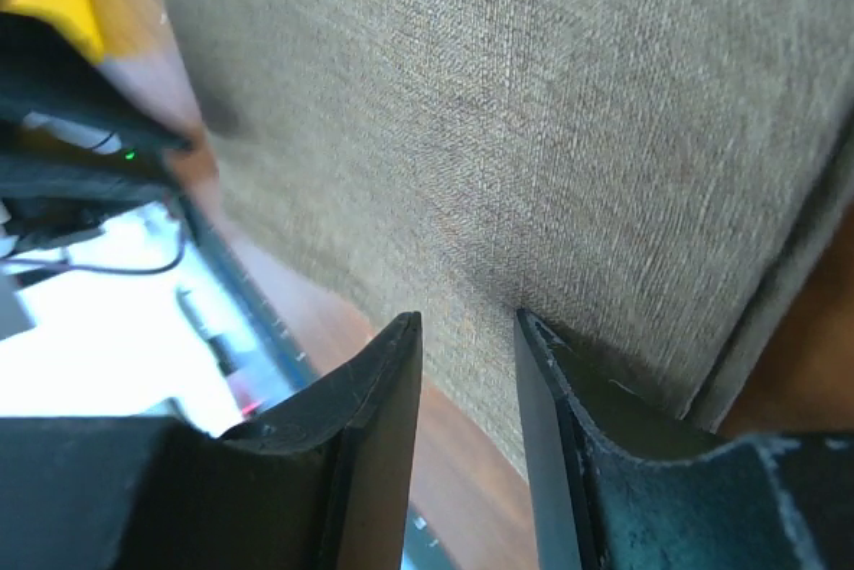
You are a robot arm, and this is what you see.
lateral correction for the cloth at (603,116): right
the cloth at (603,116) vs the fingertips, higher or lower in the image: higher
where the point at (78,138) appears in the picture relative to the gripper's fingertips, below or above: above
